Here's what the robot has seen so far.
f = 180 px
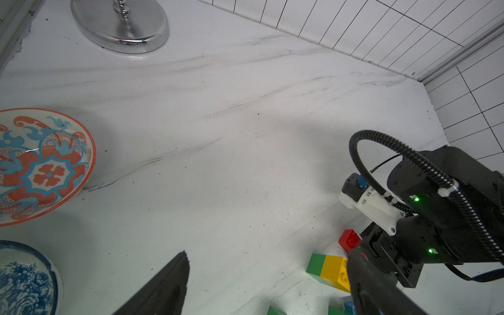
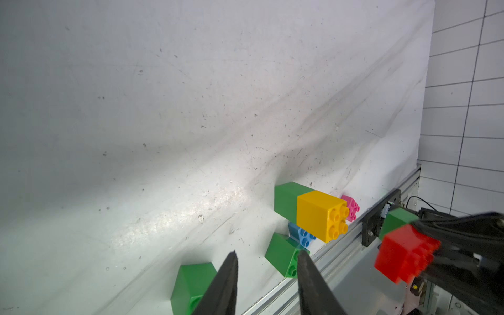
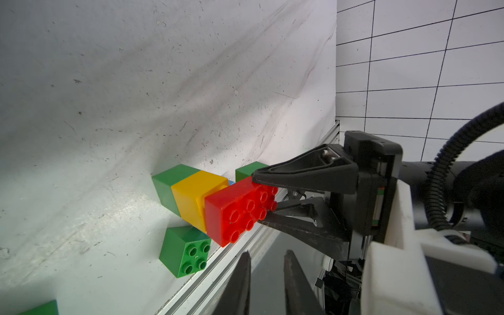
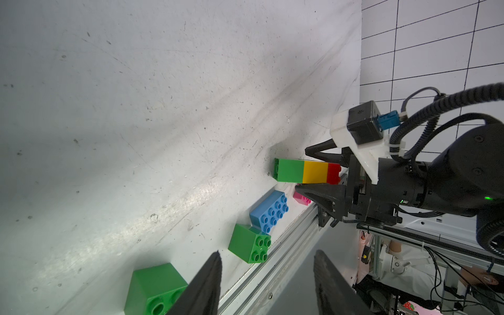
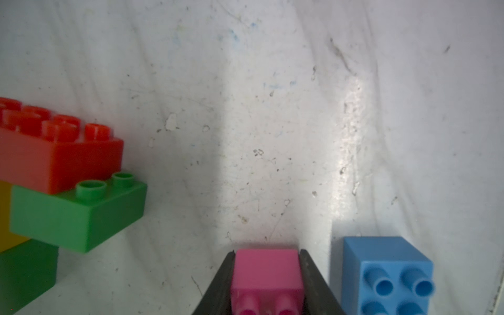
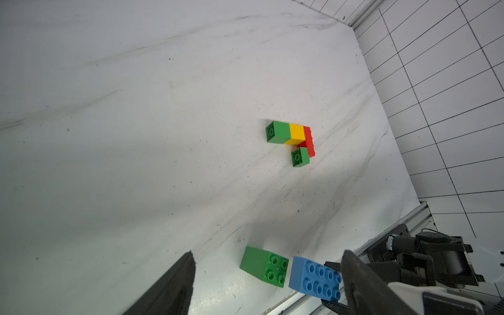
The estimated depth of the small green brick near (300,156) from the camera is 14.4 inches.
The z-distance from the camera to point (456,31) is 20.0 inches.
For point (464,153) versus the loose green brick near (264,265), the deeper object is point (464,153).
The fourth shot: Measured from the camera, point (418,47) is 20.3 inches away.
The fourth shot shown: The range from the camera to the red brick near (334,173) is 10.6 inches.
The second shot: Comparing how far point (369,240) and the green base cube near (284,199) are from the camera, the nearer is the green base cube near (284,199).
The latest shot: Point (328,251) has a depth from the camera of 14.3 inches.
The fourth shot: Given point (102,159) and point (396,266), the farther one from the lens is point (396,266).
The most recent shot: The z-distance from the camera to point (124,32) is 11.2 inches.
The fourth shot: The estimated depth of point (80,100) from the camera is 4.7 inches.
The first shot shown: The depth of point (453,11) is 19.3 inches.
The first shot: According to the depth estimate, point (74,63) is 10.9 inches from the camera.
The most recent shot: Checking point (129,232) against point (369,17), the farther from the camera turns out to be point (369,17).
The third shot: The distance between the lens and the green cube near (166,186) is 6.2 inches.
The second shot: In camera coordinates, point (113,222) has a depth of 5.1 inches.
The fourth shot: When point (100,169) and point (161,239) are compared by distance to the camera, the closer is point (100,169).
